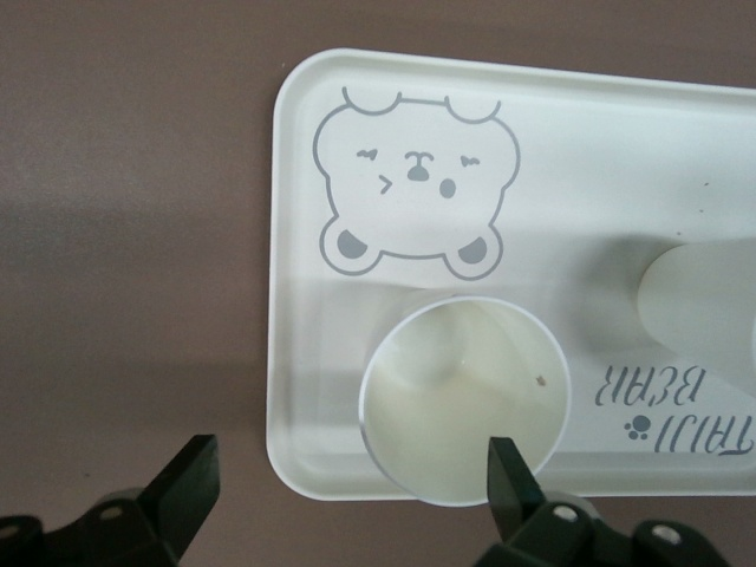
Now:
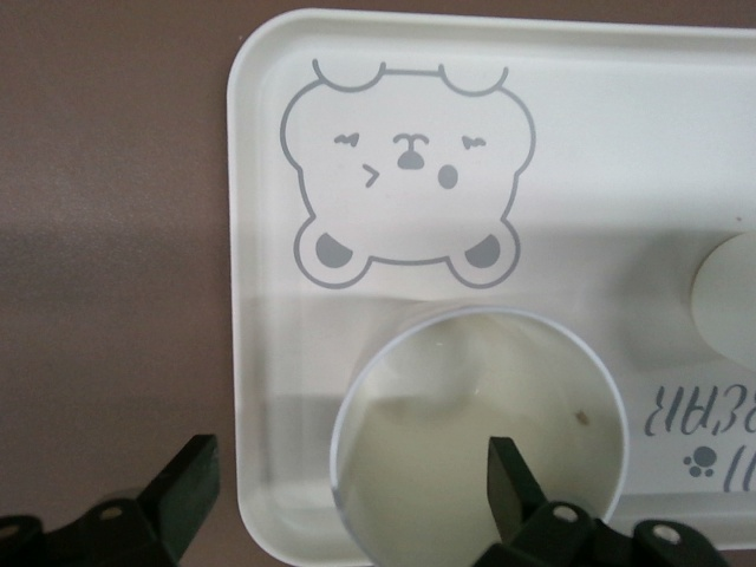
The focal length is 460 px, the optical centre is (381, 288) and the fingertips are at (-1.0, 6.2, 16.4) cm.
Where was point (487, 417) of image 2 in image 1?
[470, 383]
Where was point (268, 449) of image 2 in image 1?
[291, 406]
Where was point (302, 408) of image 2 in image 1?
[321, 373]
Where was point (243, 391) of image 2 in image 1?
[275, 356]
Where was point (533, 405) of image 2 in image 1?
[505, 375]
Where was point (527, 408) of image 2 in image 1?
[501, 377]
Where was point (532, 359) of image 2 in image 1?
[506, 339]
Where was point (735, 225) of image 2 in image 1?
[675, 238]
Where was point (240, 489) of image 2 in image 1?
[268, 437]
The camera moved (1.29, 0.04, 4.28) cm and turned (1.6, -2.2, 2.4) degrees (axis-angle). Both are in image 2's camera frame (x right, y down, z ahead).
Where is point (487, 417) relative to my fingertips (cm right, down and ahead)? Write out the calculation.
Same point in image 1: (470, 383)
Lens distortion: small
Corrected for the turn = (470, 383) rotated by (-1.6, 2.2, -2.4) degrees = (493, 393)
Parallax in y = 393 − 417 = -24 px
Pixels from centre = 393 − 288 = 105 px
Depth = (focal length × move down − pixels from centre × move ahead) ÷ parallax = (460 × 0.04 − 105 × 4.28) ÷ (-24) = (18.4 − 449.4) ÷ (-24) = -431 ÷ (-24) = 18.0 cm
Right of the camera = (x − centre x) × depth ÷ focal length = (487 − 381) × 18.0 ÷ 460 = 4.1 cm
Down from the camera = (y − centre y) × depth ÷ focal length = (417 − 288) × 18.0 ÷ 460 = 5.0 cm
Offset = (right, down, depth) − fingertips = (4.1, 5.0, 18.0) − (-1.0, 6.2, 16.4) = (5.1, -1.2, 1.6) cm
Between the fingers? no
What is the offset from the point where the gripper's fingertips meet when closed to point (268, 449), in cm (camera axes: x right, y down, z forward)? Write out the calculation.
Same point in image 1: (291, 406)
Lens distortion: small
Corrected for the turn = (291, 406) rotated by (-1.6, 2.2, -2.4) degrees = (314, 422)
Parallax in x = 314 − 268 = 46 px
Pixels from centre = 314 − 381 = -67 px
Depth = (focal length × move right − pixels from centre × move ahead) ÷ parallax = (460 × 1.29 − (-67) × 4.28) ÷ 46 = (593.4 − (-286.76)) ÷ 46 = 880.16 ÷ 46 = 19.1 cm
Right of the camera = (x − centre x) × depth ÷ focal length = (268 − 381) × 19.1 ÷ 460 = -4.7 cm
Down from the camera = (y − centre y) × depth ÷ focal length = (449 − 288) × 19.1 ÷ 460 = 6.7 cm
Offset = (right, down, depth) − fingertips = (-4.7, 6.7, 19.1) − (-1.0, 6.2, 16.4) = (-3.7, 0.5, 2.7) cm
Between the fingers? no
